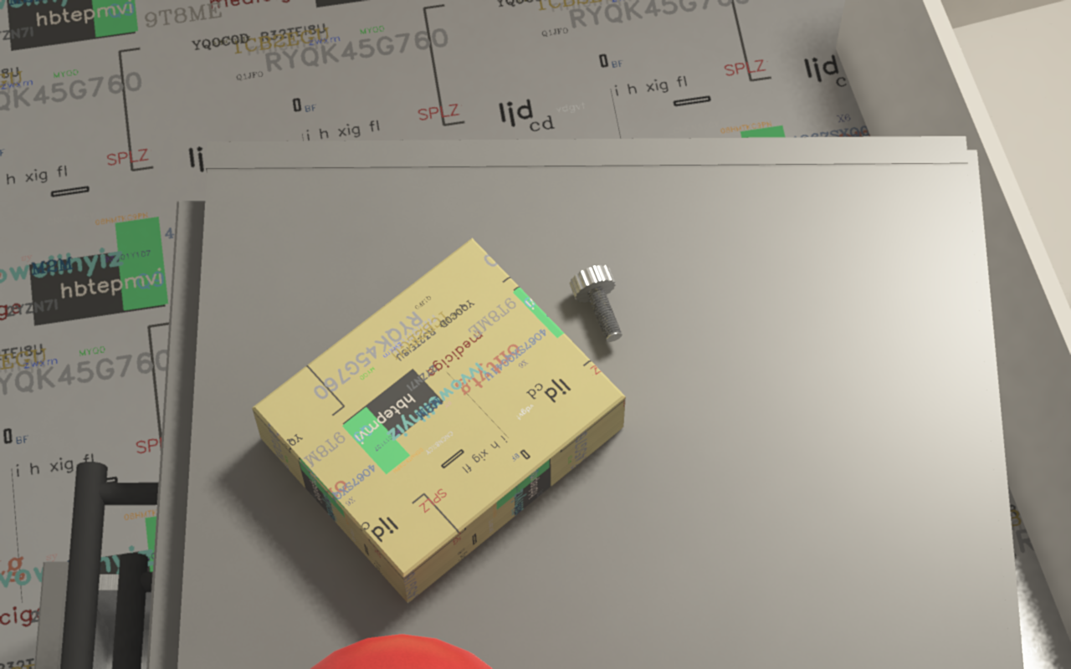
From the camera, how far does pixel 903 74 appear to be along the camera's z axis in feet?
4.223

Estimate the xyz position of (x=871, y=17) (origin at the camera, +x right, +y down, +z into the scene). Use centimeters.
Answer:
(18.2, -17.1, 131.8)

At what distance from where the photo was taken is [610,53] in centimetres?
140.6

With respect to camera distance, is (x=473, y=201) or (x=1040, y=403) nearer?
(x=473, y=201)

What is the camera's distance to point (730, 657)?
2.494ft

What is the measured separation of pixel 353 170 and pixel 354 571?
14.5 cm

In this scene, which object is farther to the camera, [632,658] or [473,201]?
[473,201]

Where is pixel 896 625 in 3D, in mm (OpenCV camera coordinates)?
(113, 91, 764)

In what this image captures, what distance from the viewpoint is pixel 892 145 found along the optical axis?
32.90 inches

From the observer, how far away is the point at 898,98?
130.8 cm

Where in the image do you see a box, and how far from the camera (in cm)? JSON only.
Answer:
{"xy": [440, 418], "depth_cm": 76.6}

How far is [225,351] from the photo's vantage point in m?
0.805

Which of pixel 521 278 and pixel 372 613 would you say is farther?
pixel 521 278

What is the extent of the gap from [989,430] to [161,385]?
0.634 meters

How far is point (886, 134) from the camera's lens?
1.348 meters

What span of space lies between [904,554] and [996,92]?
2.186 ft

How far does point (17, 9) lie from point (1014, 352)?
24.06 inches

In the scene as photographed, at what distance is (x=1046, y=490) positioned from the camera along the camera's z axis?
1.230 metres
